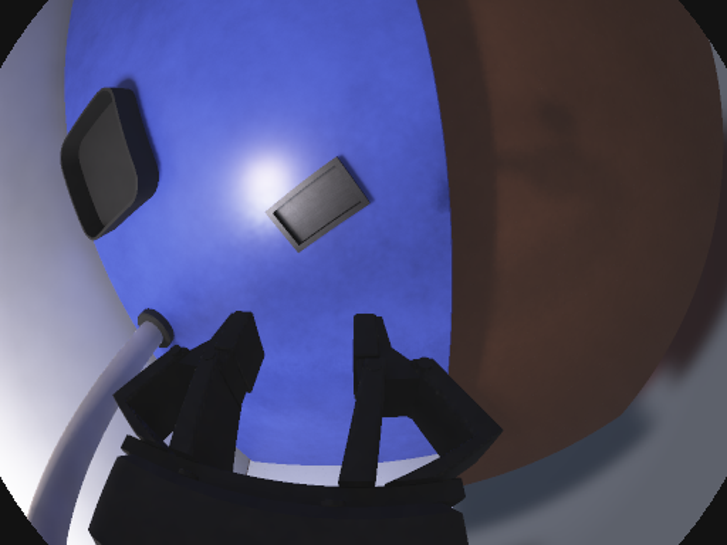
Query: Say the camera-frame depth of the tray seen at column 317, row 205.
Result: Around 0.313 m
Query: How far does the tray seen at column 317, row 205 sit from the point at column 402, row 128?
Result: Around 0.142 m
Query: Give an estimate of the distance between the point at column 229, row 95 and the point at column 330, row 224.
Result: Around 0.220 m
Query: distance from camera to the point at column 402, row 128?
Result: Around 0.274 m
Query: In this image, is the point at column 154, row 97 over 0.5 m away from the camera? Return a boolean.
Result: False
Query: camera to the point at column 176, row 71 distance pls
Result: Around 0.213 m
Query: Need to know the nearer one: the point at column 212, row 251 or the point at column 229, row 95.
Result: The point at column 229, row 95
